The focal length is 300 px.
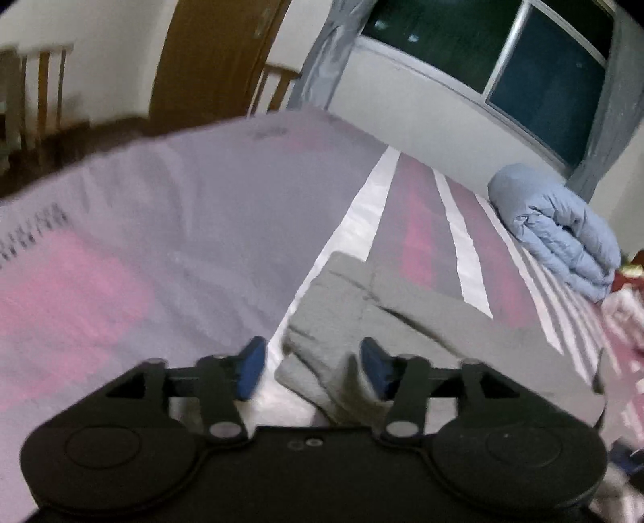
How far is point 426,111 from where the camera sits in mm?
1353

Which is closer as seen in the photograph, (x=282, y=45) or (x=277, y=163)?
(x=277, y=163)

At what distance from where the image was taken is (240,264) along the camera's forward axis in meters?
0.255

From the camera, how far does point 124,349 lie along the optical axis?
0.154m

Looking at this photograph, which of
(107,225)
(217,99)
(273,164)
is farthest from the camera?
(217,99)

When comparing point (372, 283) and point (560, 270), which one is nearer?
point (372, 283)

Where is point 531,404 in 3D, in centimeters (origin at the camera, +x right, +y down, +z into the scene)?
(5.8, 3.5, 5.9)

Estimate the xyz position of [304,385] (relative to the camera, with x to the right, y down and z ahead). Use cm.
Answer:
(-0.7, 6.9, 18.0)

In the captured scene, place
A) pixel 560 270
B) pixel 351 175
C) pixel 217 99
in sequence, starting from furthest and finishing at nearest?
1. pixel 217 99
2. pixel 560 270
3. pixel 351 175

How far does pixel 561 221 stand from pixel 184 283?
99.3cm

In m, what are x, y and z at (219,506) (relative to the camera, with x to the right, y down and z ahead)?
(-0.016, 0.040, 0.038)

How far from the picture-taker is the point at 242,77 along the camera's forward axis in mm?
1415

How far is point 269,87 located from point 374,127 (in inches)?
24.89

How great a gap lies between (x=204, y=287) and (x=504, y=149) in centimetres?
174.4

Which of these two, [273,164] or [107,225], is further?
[273,164]

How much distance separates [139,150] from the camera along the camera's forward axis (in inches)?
13.07

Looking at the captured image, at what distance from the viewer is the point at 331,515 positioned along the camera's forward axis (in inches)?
1.48

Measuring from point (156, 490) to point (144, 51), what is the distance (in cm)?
223.4

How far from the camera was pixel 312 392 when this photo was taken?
17.8cm

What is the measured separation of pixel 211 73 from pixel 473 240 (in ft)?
5.619

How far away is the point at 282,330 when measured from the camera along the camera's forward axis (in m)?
0.218

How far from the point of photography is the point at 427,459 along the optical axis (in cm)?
5.0

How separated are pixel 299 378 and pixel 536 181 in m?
0.969
